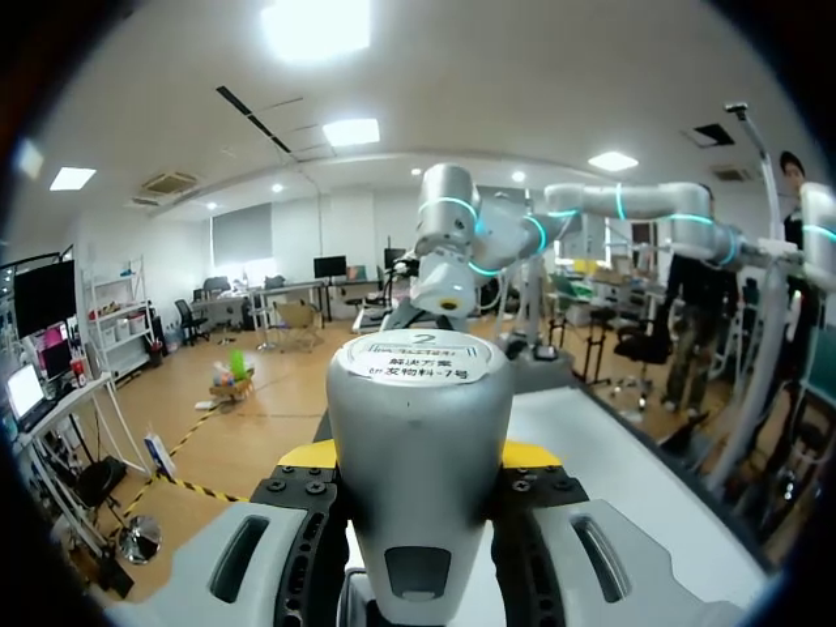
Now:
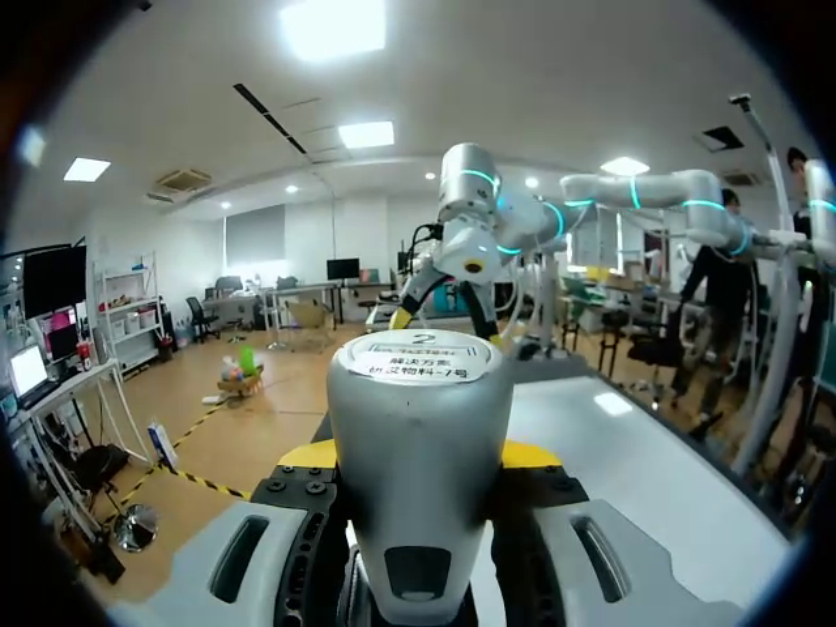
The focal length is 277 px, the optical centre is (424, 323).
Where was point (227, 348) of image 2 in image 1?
[217, 350]
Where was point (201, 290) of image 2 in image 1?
[189, 292]
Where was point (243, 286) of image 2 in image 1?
[231, 287]
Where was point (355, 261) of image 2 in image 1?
[342, 259]
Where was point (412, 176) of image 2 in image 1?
[397, 172]
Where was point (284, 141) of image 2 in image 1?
[268, 141]
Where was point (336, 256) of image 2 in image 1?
[323, 254]
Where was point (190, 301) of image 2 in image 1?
[178, 303]
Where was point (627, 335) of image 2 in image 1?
[615, 328]
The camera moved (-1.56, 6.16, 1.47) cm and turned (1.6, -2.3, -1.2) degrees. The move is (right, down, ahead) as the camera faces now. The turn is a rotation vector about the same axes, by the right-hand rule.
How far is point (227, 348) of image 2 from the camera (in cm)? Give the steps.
Match in image 1: (217, 350)
Lens distortion: too large to triangulate
Depth by eye ~ 353.8 cm
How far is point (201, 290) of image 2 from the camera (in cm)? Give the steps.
Match in image 1: (189, 292)
Lens distortion: too large to triangulate
Depth by eye ~ 398.6 cm
